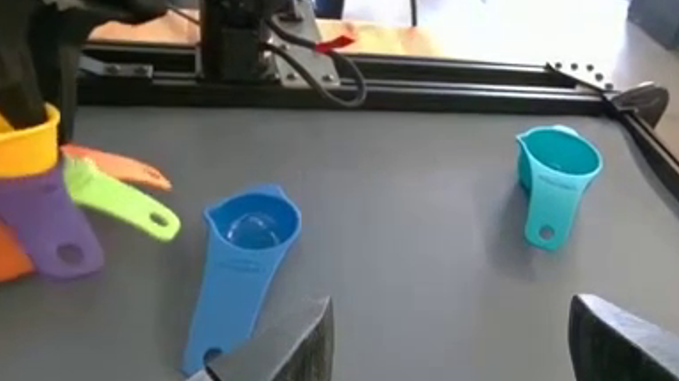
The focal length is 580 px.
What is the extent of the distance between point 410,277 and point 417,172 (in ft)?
0.376

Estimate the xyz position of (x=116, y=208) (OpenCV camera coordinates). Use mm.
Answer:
(-119, 10, 329)

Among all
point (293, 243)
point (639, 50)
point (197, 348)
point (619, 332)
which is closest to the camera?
point (619, 332)

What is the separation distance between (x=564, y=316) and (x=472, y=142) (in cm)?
19.2

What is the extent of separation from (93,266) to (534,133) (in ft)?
1.090

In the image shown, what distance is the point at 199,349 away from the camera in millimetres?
302

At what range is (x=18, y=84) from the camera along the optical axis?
29.6cm

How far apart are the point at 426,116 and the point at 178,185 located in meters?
0.228

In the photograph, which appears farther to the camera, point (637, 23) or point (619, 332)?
point (637, 23)

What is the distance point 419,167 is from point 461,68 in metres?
0.158

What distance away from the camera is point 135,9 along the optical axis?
362 mm

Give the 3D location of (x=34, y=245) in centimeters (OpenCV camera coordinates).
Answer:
(-15.0, 2.8, 30.5)

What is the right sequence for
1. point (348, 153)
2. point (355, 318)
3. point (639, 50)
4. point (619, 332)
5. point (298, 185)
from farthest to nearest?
1. point (639, 50)
2. point (348, 153)
3. point (298, 185)
4. point (355, 318)
5. point (619, 332)

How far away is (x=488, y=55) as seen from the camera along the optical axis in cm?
61.4

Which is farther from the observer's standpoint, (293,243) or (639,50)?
(639,50)

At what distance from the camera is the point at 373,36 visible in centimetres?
64.1

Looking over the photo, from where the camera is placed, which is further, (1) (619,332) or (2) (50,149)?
(2) (50,149)

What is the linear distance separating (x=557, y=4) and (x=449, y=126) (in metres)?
3.184

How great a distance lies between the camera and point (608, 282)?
0.380 m

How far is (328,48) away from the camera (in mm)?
478

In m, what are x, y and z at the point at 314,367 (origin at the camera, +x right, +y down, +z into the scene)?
(-0.004, 0.027, 0.089)

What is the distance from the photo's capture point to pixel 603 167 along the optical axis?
49.3 centimetres

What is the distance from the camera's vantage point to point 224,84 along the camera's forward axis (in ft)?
1.603
